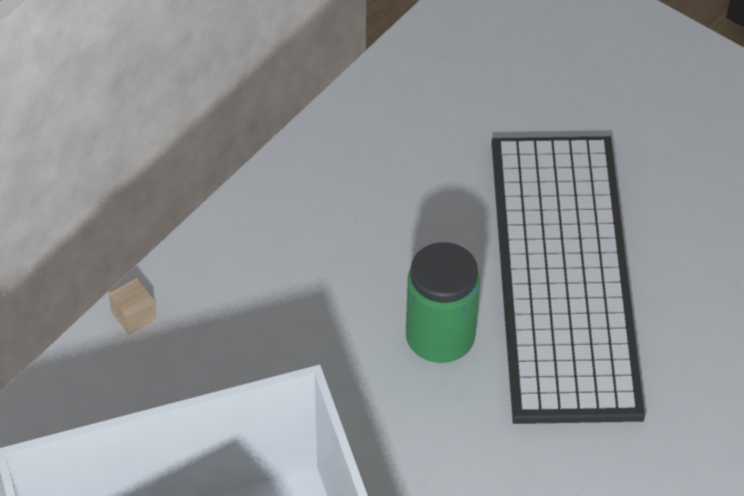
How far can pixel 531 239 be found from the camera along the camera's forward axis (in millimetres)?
2182

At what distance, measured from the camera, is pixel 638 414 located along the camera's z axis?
6.741ft

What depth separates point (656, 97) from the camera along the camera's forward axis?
2.318m

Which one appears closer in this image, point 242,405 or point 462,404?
point 242,405

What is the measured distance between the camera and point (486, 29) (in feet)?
7.798

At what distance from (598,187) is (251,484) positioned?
50.5cm

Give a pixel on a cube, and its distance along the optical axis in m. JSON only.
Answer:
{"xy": [132, 306], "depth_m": 2.103}

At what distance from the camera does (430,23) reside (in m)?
2.381

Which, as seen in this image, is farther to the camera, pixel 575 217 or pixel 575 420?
pixel 575 217

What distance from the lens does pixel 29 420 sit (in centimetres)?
206.2

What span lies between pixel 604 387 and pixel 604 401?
1.6 centimetres

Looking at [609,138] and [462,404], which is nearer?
[462,404]

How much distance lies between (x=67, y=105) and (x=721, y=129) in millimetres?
727

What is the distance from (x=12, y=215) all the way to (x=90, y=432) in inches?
22.43

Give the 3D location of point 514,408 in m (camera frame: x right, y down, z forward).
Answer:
(0.141, 0.159, 2.057)

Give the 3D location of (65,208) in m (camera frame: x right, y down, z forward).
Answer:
(-0.360, -0.046, 2.454)

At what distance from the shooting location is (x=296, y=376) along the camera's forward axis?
6.208 feet

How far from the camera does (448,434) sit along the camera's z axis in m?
2.055
